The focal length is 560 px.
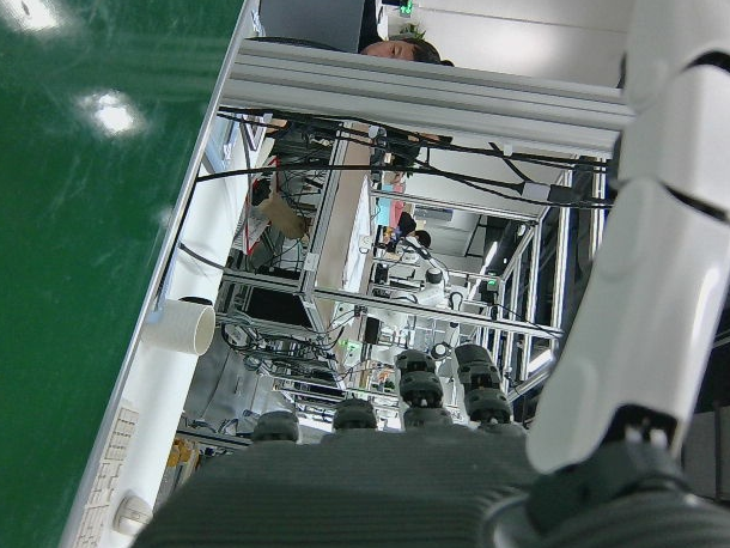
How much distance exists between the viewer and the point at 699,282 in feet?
0.23

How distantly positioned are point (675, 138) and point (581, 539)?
0.05 m

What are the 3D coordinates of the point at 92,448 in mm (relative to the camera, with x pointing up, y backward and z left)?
(-89, -282, 139)

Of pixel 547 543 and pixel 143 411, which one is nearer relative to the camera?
pixel 547 543

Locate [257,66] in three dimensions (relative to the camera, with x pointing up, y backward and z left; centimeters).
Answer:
(20.1, -54.0, 10.4)

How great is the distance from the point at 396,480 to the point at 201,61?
317mm

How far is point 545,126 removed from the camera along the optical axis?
510 mm

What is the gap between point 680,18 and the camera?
78mm

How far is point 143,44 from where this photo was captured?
0.871 ft

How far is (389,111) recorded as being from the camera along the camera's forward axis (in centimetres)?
52.5

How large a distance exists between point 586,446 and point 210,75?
34.4cm

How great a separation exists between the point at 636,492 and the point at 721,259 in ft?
0.10

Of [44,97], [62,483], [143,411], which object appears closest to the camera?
[44,97]

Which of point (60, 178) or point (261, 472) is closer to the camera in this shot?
point (261, 472)

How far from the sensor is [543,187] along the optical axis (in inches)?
20.77

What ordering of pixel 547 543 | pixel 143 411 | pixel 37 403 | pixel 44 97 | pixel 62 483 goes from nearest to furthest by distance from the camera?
pixel 547 543
pixel 44 97
pixel 37 403
pixel 62 483
pixel 143 411

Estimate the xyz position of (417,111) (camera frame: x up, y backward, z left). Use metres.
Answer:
(0.152, -0.522, -0.049)

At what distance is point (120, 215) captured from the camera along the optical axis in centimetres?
27.2

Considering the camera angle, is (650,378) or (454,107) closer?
(650,378)

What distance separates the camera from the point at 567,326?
78 mm

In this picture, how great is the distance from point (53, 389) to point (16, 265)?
6.5 cm

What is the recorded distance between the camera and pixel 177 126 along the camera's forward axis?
32.0 cm
